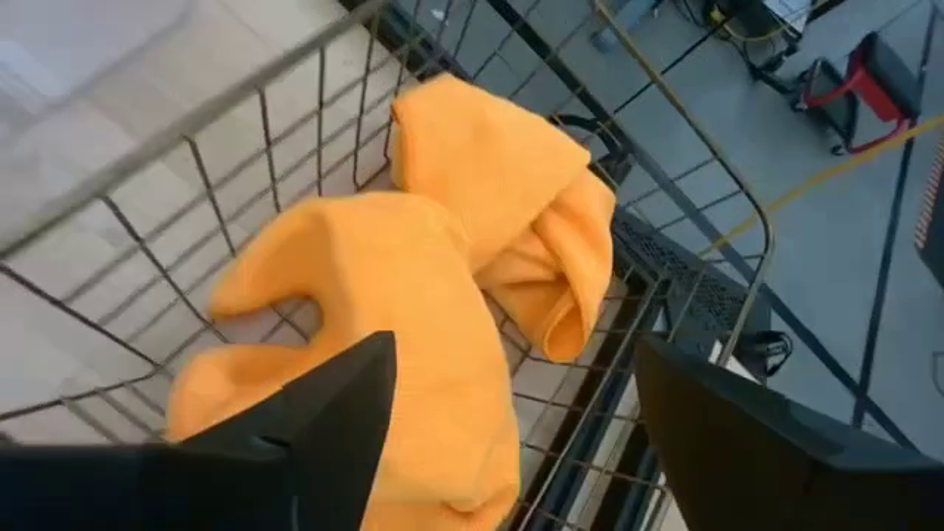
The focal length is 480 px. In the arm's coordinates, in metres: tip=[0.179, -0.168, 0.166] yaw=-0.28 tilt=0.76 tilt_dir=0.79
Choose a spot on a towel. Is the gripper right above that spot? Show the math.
Towel: pixel (483, 157)
Going straight down, the gripper lands at: (407, 375)
Offset right in the picture ≈ 0.038 m
Offset up in the picture ≈ 0.110 m
Picture right, in the arm's axes = (cos(yaw), sin(yaw)) = (cos(-0.28), sin(-0.28)) = (0.961, -0.276)
Picture up, in the arm's axes = (-sin(yaw), cos(yaw)) = (0.276, 0.961)
Move = offset right × picture right + offset up × picture up = 0.038 × (0.961, -0.276) + 0.110 × (0.276, 0.961) = (0.067, 0.095) m
Goal = tip + move = (0.179, -0.168) + (0.067, 0.095) = (0.246, -0.073) m
Distance to move = √(0.067² + 0.095²) = 0.116 m
Lined up (within 0.02 m)? 0.116 ≥ 0.02, so no
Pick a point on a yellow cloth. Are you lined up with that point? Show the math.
Yellow cloth: pixel (496, 223)
Going straight down, the gripper lands at: (407, 375)
Offset right in the picture ≈ 0.049 m
Offset up in the picture ≈ 0.079 m
Picture right, in the arm's axes = (cos(yaw), sin(yaw)) = (cos(-0.28), sin(-0.28)) = (0.961, -0.276)
Picture up, in the arm's axes = (-sin(yaw), cos(yaw)) = (0.276, 0.961)
Move = offset right × picture right + offset up × picture up = 0.049 × (0.961, -0.276) + 0.079 × (0.276, 0.961) = (0.069, 0.062) m
Goal = tip + move = (0.179, -0.168) + (0.069, 0.062) = (0.248, -0.106) m
Distance to move = √(0.069² + 0.062²) = 0.093 m
Lined up (within 0.02 m)? 0.093 ≥ 0.02, so no
